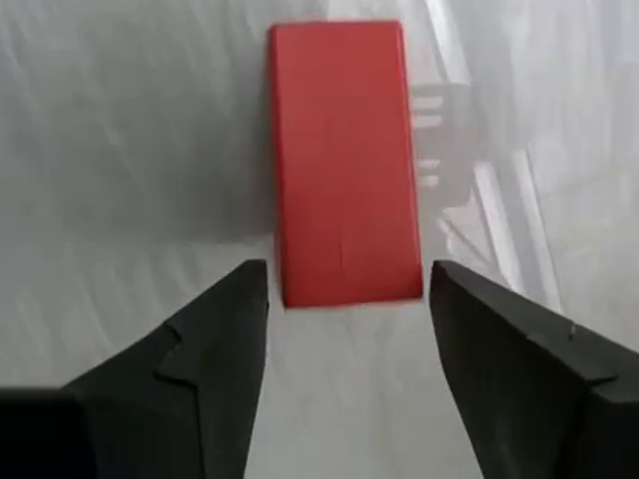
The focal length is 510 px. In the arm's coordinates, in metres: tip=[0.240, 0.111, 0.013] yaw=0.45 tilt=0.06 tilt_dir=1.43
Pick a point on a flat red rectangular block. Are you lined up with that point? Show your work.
Flat red rectangular block: at (342, 159)
Spot straight below the gripper: (342, 284)
Error right in the image ≈ -0.001 m
Error up in the image ≈ 0.028 m
Image right, in the arm's axes = (cos(yaw), sin(yaw)) = (cos(0.45), sin(0.45)) = (0.900, 0.435)
Image up, in the arm's axes = (-sin(yaw), cos(yaw)) = (-0.435, 0.900)
Move = error right · image right + error up · image up = -0.001 · (0.900, 0.435) + 0.028 · (-0.435, 0.900) = (-0.013, 0.025) m
Target = tip + move = (0.240, 0.111) + (-0.013, 0.025) = (0.227, 0.136) m
Distance to move = √((-0.013)² + 0.025²) = 0.028 m
Lined up (within 0.02 m)? 0.028 ≥ 0.02, so no
